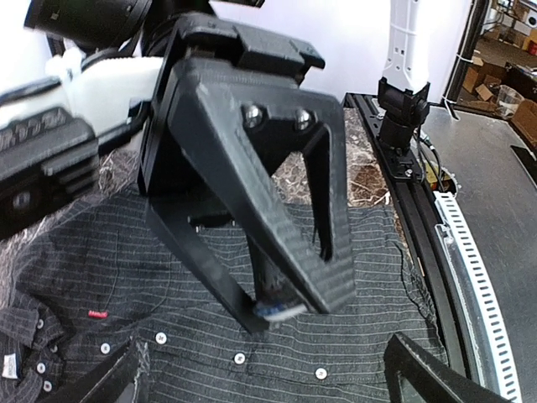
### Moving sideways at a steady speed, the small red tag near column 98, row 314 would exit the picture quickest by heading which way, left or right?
Left

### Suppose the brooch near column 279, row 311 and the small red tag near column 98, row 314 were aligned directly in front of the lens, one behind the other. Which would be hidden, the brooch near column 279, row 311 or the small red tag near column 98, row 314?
The small red tag

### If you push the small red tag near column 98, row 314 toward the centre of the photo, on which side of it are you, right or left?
Left

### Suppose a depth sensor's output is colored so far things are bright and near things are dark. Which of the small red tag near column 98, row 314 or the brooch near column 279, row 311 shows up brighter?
The small red tag

